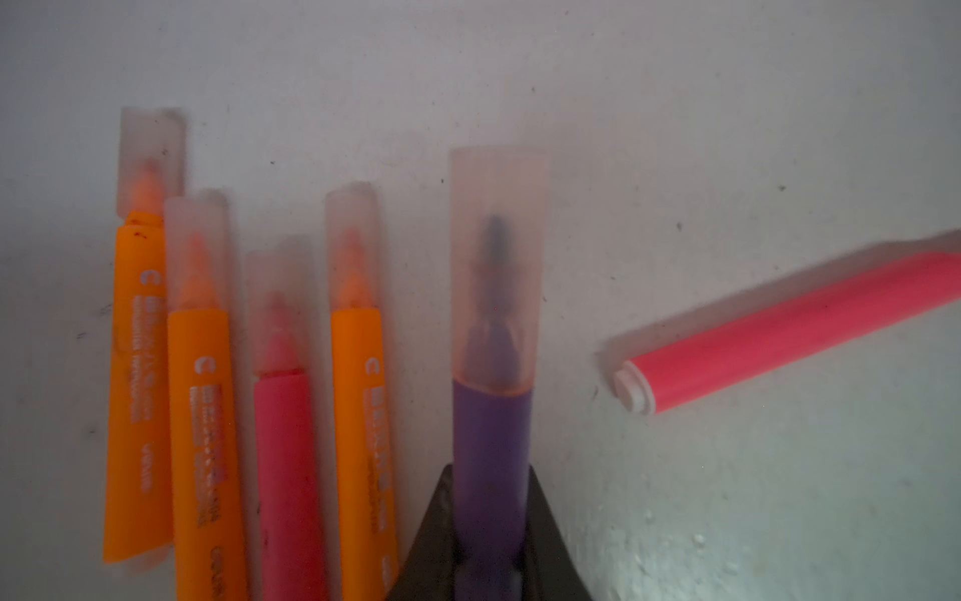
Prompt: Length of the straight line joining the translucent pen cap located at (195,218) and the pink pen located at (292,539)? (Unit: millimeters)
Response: 99 millimeters.

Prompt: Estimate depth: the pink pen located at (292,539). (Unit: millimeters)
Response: 93 millimeters.

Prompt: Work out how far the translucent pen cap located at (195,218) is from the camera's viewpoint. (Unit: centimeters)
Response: 11.2 centimeters.

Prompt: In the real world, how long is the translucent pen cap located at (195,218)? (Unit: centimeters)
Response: 3.8 centimeters.

